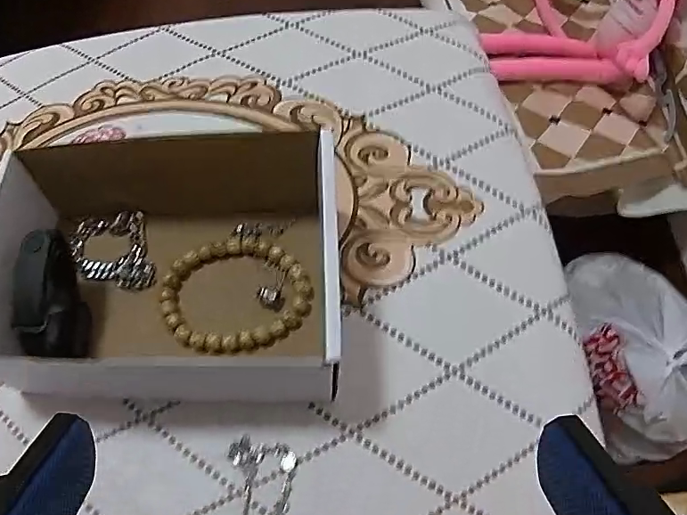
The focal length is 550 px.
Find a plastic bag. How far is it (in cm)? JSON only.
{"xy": [653, 356], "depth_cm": 54.6}
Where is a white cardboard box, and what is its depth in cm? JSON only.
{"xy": [14, 208], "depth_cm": 27.2}
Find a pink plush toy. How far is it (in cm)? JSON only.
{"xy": [633, 27], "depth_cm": 59.9}
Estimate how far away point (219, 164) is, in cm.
28.9
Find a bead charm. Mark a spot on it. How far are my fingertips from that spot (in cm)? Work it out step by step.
Where the fingertips would meet: pixel (318, 416), depth ≈ 12.9 cm
Bead charm: pixel (291, 304), depth ≈ 29.9 cm
Ahead = object depth - fingertip depth = 29.9 - 12.9 = 17.0 cm
Right of the fingertips ≈ -1.3 cm
Down from the fingertips ≈ -1.5 cm
Straight-line distance = sqrt(ahead^2 + right^2 + down^2) = sqrt(17.0^2 + (-1.3)^2 + (-1.5)^2) = 17.1 cm
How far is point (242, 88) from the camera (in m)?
0.380
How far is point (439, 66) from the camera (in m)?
0.387
